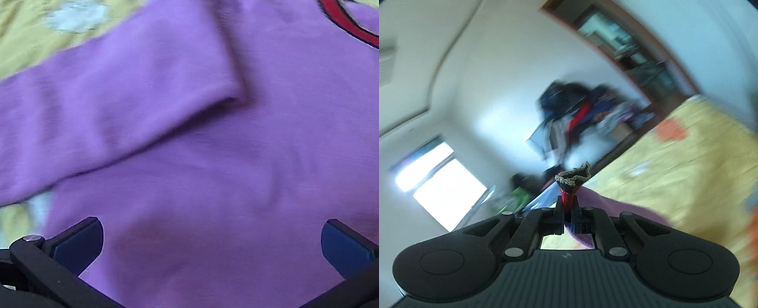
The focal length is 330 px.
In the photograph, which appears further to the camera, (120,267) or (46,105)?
(46,105)

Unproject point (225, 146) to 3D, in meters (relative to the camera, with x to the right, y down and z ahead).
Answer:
(0.023, -0.004, 0.209)

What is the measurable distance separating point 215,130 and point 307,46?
0.138 meters

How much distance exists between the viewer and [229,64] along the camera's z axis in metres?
0.224

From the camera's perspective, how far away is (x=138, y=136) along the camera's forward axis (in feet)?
0.657

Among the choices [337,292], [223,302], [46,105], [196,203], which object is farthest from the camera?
[46,105]

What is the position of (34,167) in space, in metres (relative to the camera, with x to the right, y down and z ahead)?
(-0.097, 0.008, 0.189)

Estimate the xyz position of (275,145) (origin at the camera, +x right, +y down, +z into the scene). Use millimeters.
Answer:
(56, -5, 211)

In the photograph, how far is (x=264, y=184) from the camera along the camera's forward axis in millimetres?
195

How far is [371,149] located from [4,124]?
266 mm

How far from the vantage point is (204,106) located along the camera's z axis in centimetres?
20.4

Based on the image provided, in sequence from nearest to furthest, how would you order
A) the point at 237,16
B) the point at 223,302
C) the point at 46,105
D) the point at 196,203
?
the point at 223,302 < the point at 196,203 < the point at 46,105 < the point at 237,16

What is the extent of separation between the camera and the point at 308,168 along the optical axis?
0.203m

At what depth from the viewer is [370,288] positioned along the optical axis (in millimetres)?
66

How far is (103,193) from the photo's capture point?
0.185 metres

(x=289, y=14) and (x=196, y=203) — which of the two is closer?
(x=196, y=203)

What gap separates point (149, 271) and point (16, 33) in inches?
10.11

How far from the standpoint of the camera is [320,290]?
157 millimetres

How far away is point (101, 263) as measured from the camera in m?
0.163

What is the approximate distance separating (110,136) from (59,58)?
0.341ft

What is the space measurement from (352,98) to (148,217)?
0.609 ft

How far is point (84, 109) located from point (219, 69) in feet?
0.314
